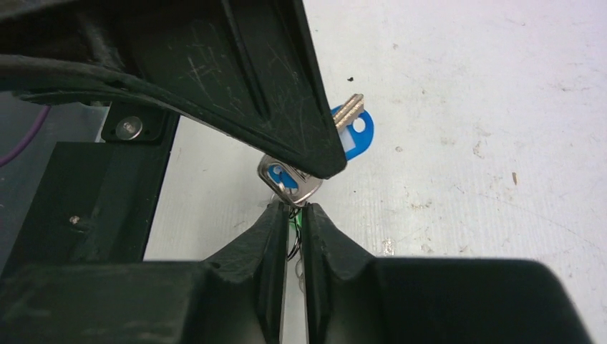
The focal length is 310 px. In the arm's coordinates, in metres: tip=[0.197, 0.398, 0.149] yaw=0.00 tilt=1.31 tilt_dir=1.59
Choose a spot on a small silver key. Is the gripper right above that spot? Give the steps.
Small silver key: pixel (293, 196)
Going straight down, the gripper lands at: (294, 209)
Offset right in the image ≈ 0.002 m
Offset up in the image ≈ -0.003 m
Image right, in the arm's axes = (cos(yaw), sin(yaw)) = (cos(0.00), sin(0.00)) = (1.000, 0.000)
Image up, in the arm's axes = (-sin(yaw), cos(yaw)) = (0.000, 1.000)
Move = offset right × image right + offset up × image up = 0.002 × (1.000, 0.000) + (-0.003) × (0.000, 1.000) = (0.002, -0.003) m
Goal = tip + move = (0.197, 0.398) + (0.002, -0.003) = (0.199, 0.395) m
Length of the move = √(0.002² + (-0.003)²) = 0.004 m
Lined up (within 0.02 m)? 0.004 < 0.02, so yes
